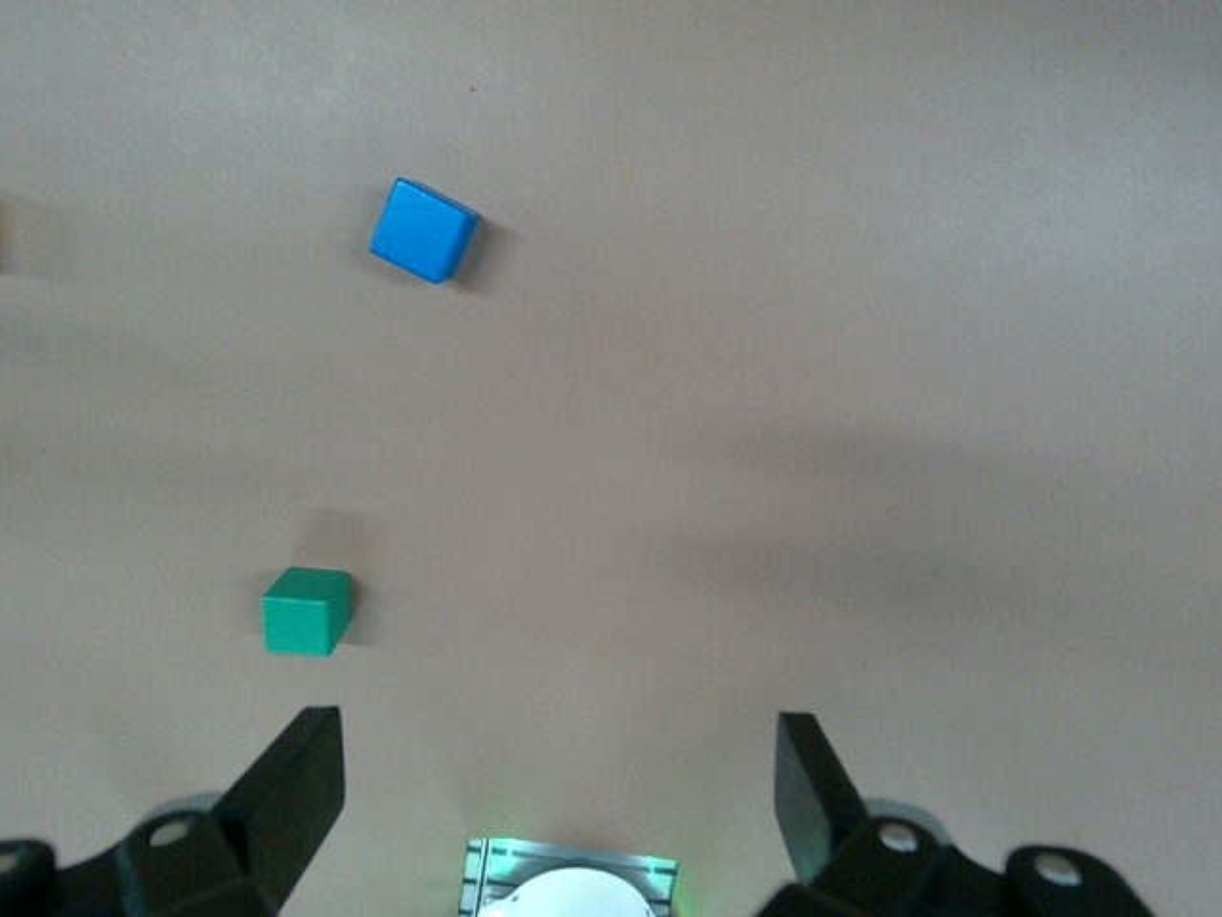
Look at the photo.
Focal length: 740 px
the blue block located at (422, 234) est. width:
53mm.
